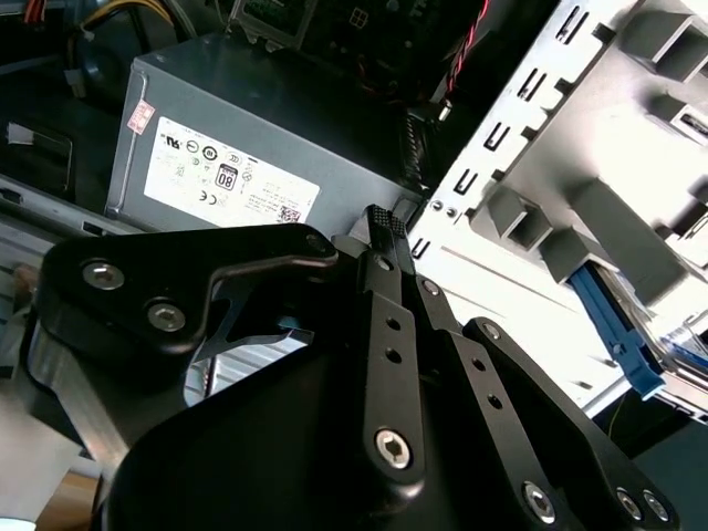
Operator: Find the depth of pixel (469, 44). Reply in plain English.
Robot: I'd estimate 6.4 inches.
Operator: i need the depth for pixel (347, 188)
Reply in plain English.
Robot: Pixel (347, 188) sits about 8.1 inches away.
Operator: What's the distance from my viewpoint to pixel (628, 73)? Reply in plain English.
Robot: 12.2 inches or so.
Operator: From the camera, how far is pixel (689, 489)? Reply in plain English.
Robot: I'd estimate 63.3 inches.
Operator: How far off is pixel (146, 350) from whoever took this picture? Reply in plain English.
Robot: Roughly 2.6 inches.
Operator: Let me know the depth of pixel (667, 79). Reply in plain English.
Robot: About 12.2 inches from the camera.
